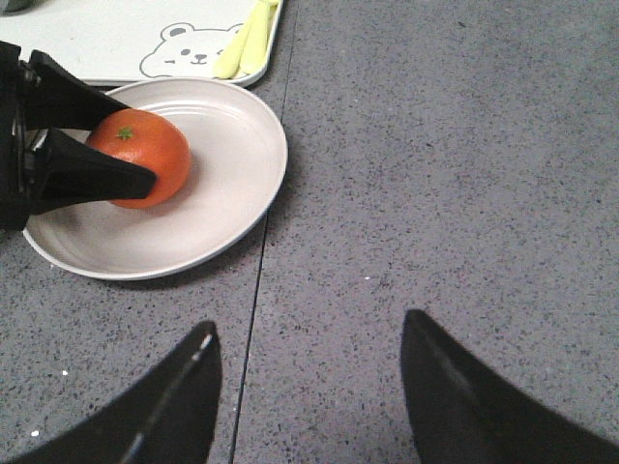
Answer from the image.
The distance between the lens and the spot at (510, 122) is 38cm.
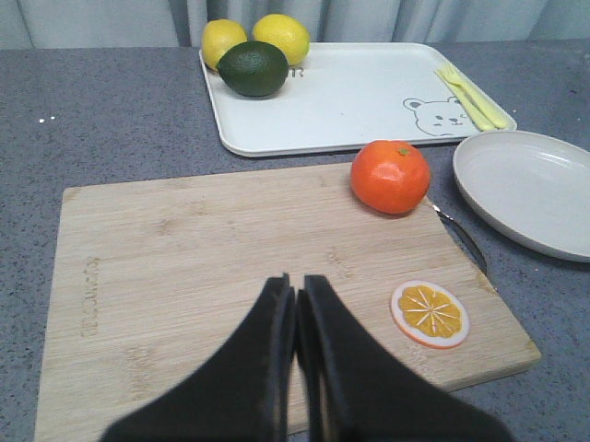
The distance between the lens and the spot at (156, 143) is 48cm.
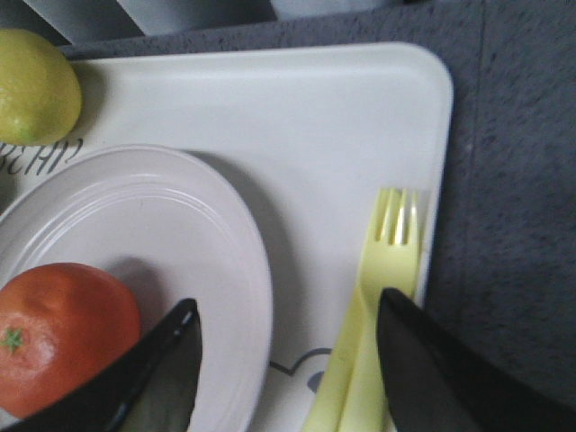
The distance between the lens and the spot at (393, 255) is 18cm.
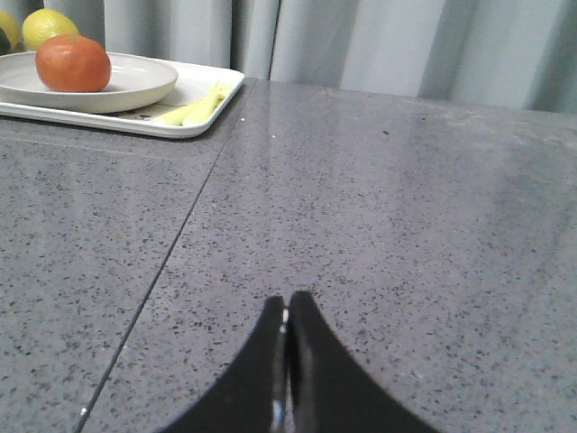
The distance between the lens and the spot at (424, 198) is 35cm.
